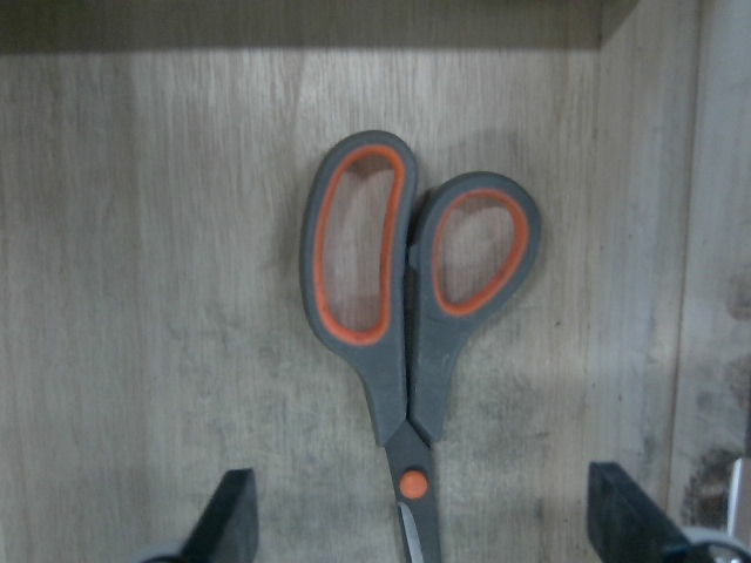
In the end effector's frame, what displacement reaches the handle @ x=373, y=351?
Left: 1.3 centimetres / up: 3.3 centimetres / forward: 2.3 centimetres.
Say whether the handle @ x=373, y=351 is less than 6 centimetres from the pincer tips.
Yes.
